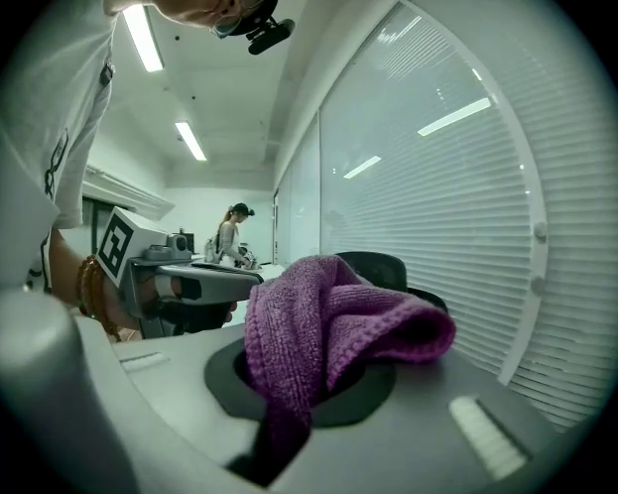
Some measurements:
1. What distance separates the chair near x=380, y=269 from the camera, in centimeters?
Depth: 43.9 cm.
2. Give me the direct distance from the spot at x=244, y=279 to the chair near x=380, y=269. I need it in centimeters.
It comes to 41.6 cm.
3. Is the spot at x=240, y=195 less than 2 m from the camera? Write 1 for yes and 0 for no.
0
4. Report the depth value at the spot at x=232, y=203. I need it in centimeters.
384.4 cm, roughly.
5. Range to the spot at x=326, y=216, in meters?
That's 1.075 m.
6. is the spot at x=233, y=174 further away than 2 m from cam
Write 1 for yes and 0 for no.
1
